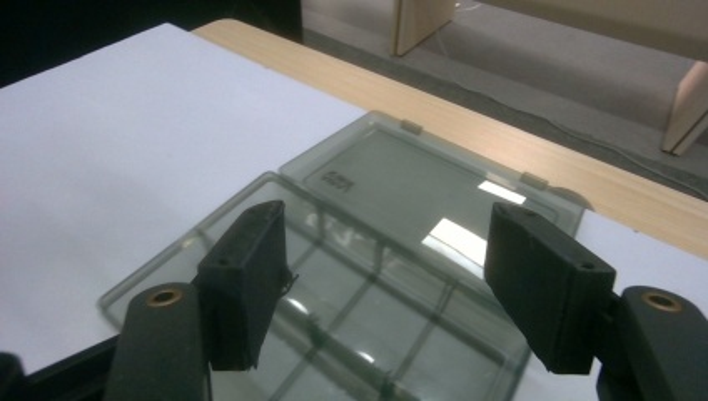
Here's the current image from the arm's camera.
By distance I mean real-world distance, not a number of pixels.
- For the log: distance between the point at (308, 59) and the point at (214, 184)? A rough figure will do.
- 26 centimeters
- camera to the point at (583, 314) distance pls
A rough figure will do.
- 7 centimeters
- Relative to the camera, is the point at (506, 289) nearer than the point at (214, 184)?
- yes
- distance from camera to the point at (450, 256)? A rough figure will do.
- 26 centimeters
